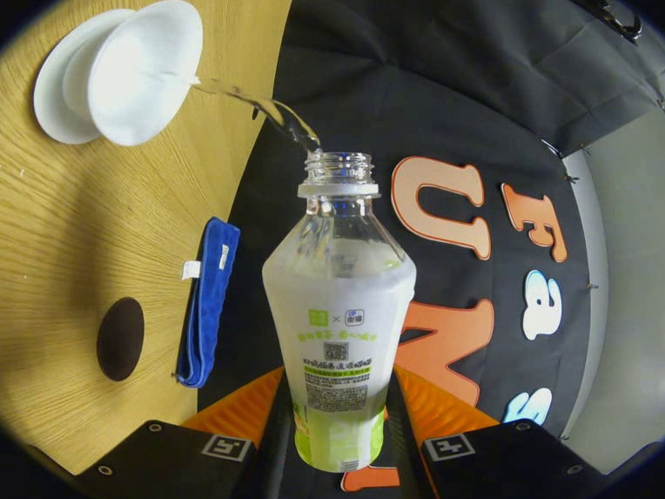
Q: Can you tell how far pixel (317, 159) is from the camera? [inches] Leave out the unit.
A: 3.7
Q: Estimate how far pixel (258, 256) lies from pixel (340, 244) in the physical scene. [inches] Leave out the unit.
A: 18.2
Q: Do you think pixel (258, 256) or pixel (340, 244) is closer to the camera?
A: pixel (340, 244)
Q: Need depth of pixel (360, 450) from the camera. [inches] Leave out the unit.
A: 4.5
Q: Would pixel (318, 162) be more than 7 in from the camera in this shot? Answer yes or no.
A: no
Q: Compute the depth difference, pixel (419, 226) minus pixel (296, 328). [inches] Leave out the unit.
A: 19.5
